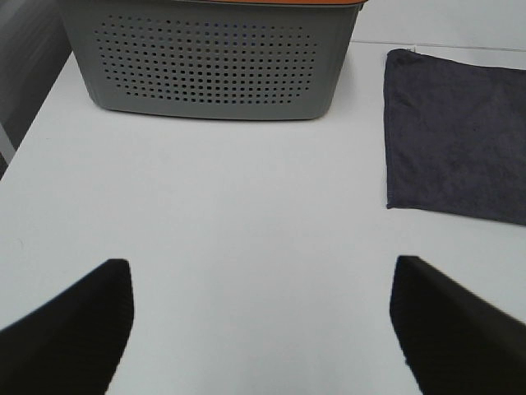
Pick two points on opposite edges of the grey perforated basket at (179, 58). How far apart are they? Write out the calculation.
Real span ≈ 31.6 cm
Edges: (77, 60), (343, 60)
Span in pixels = 343 − 77 = 266 px
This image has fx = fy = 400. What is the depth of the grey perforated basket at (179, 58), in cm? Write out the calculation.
Depth = focal length × real span ÷ span in pixels = 400 × 31.6 ÷ 266 = 47.5 cm
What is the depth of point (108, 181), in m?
0.465
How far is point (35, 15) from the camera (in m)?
0.624
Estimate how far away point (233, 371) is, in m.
0.338
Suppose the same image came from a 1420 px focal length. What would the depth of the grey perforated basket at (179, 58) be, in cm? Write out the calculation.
Depth = focal length × real span ÷ span in pixels = 1420 × 31.6 ÷ 266 = 168.7 cm
